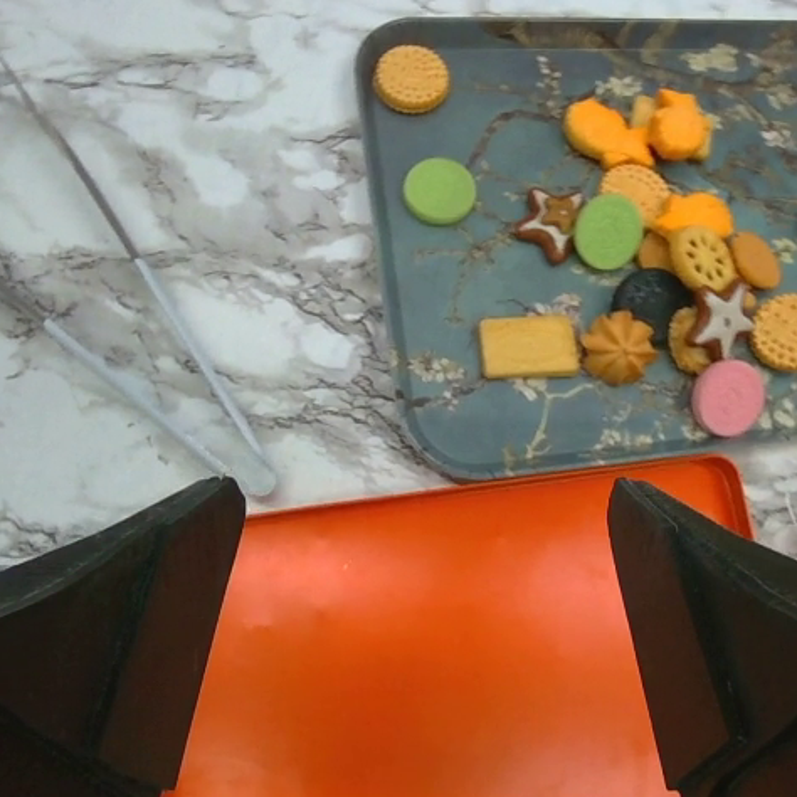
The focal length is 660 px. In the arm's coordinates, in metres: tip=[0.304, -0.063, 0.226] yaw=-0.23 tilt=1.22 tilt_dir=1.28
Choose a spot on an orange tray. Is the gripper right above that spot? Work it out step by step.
Orange tray: pixel (426, 648)
Spot straight below the gripper: (375, 578)
Gap right in the image ≈ 0.028 m
Gap up in the image ≈ -0.035 m
Image right, in the arm's axes = (cos(yaw), sin(yaw)) = (cos(-0.23), sin(-0.23)) = (0.974, -0.228)
Image up, in the arm's axes = (-sin(yaw), cos(yaw)) = (0.228, 0.974)
Move = gap right × image right + gap up × image up = 0.028 × (0.974, -0.228) + (-0.035) × (0.228, 0.974) = (0.019, -0.040) m
New position = tip + move = (0.304, -0.063) + (0.019, -0.040) = (0.323, -0.103) m
Length of the move = √(0.019² + (-0.040)²) = 0.044 m
Lined up (within 0.02 m)? 0.044 ≥ 0.02, so no
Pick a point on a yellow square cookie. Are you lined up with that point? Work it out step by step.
Yellow square cookie: pixel (520, 345)
Spot straight below the gripper: (375, 578)
Gap right in the image ≈ 0.077 m
Gap up in the image ≈ 0.129 m
Image right, in the arm's axes = (cos(yaw), sin(yaw)) = (cos(-0.23), sin(-0.23)) = (0.974, -0.228)
Image up, in the arm's axes = (-sin(yaw), cos(yaw)) = (0.228, 0.974)
Move = gap right × image right + gap up × image up = 0.077 × (0.974, -0.228) + 0.129 × (0.228, 0.974) = (0.104, 0.108) m
New position = tip + move = (0.304, -0.063) + (0.104, 0.108) = (0.408, 0.045) m
Length of the move = √(0.104² + 0.108²) = 0.150 m
Lined up (within 0.02 m)? 0.150 ≥ 0.02, so no
